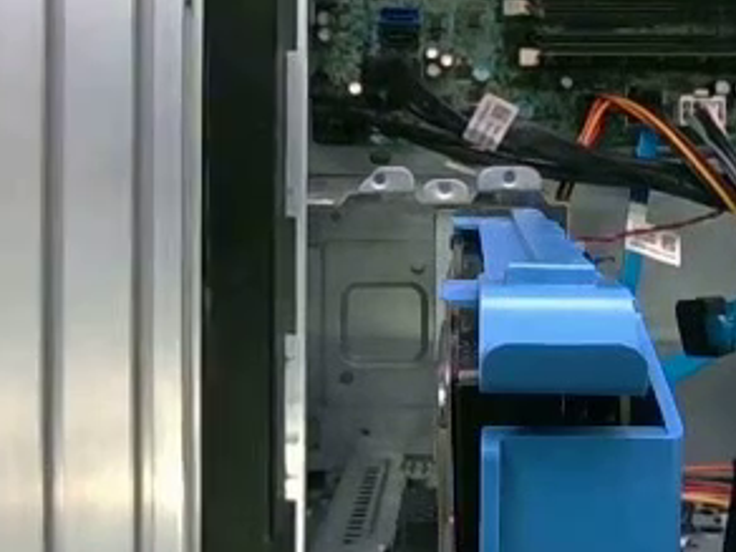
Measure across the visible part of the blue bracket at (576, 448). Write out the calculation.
True size ≈ 2.2 cm
Edge pixels: (478, 457), (682, 439)
Apparent size = √((682 − 478)² + (457 − 439)²) = 205 px
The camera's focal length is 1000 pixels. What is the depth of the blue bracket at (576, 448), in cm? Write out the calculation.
Distance from the camera = focal length × true size ÷ apparent size = 1000 × 2.2 ÷ 205 = 10.7 cm
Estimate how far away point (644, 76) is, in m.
0.41
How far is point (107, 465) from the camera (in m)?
0.44
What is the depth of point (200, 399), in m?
0.26
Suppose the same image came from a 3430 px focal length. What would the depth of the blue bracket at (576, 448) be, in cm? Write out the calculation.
Distance from the camera = focal length × true size ÷ apparent size = 3430 × 2.2 ÷ 205 = 36.8 cm
